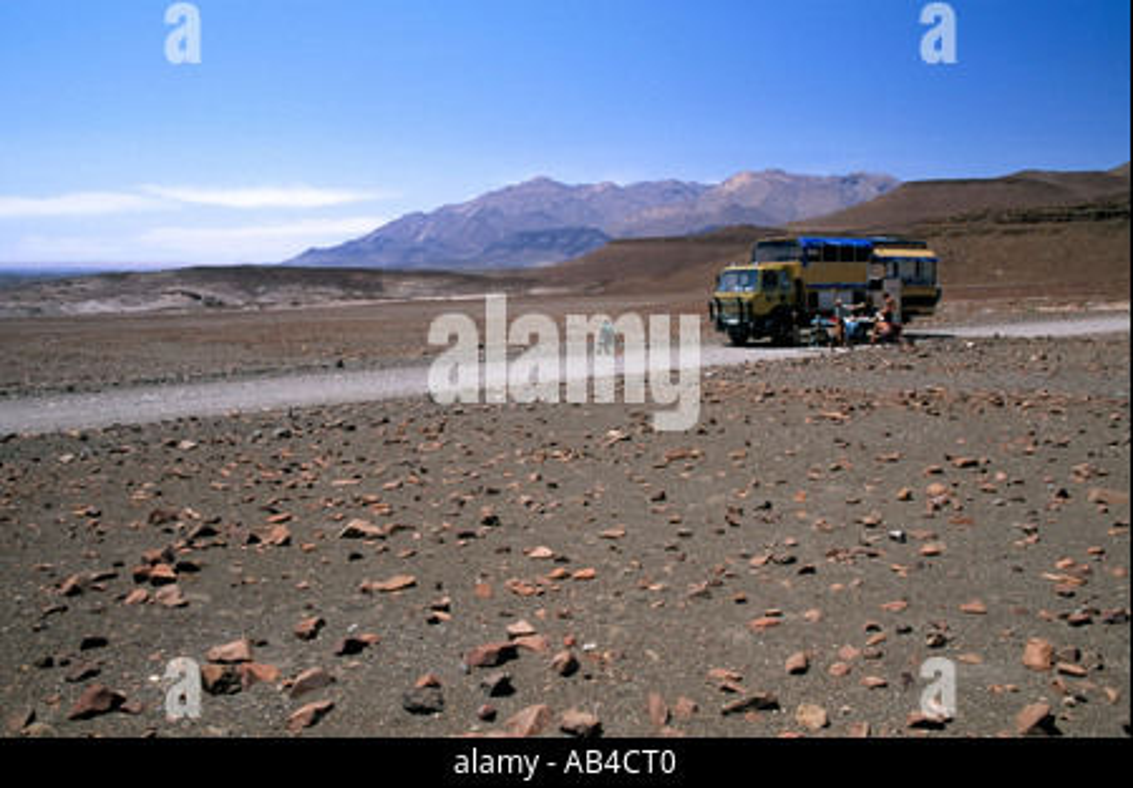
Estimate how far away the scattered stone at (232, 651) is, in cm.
495.7
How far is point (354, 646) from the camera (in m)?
5.06
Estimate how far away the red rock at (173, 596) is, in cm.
595.5
